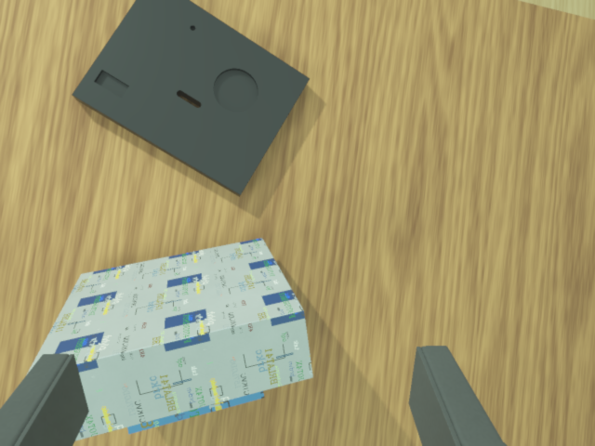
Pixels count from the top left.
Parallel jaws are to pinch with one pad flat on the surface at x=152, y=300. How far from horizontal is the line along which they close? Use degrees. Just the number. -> 18
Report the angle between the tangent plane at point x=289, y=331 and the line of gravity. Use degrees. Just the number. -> 72
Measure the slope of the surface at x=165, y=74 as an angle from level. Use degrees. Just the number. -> 0
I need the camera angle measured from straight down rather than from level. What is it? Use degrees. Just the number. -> 11
